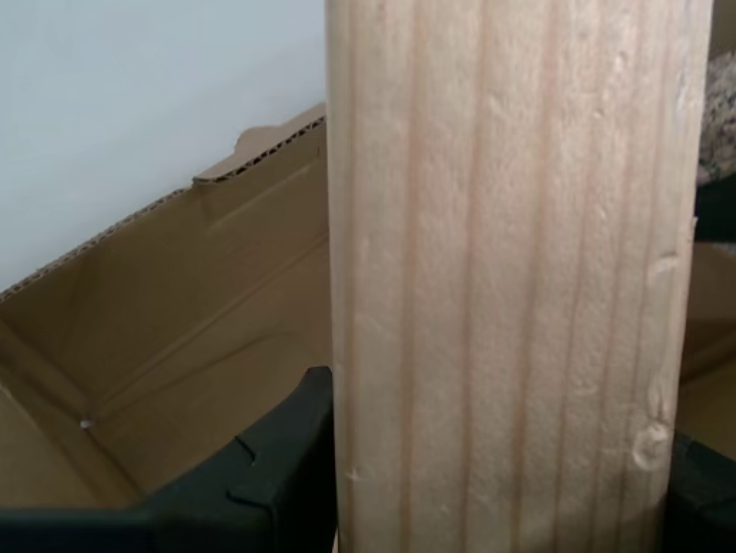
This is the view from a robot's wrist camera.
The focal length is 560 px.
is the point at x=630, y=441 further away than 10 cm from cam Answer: No.
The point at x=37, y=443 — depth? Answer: That's 15.4 cm.
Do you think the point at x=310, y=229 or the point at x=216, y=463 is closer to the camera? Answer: That's the point at x=216, y=463.
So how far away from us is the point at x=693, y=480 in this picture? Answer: It's 6.0 cm away.
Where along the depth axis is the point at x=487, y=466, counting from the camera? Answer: Roughly 6.2 cm.
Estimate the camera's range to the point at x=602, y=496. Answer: 6.2 cm or so.
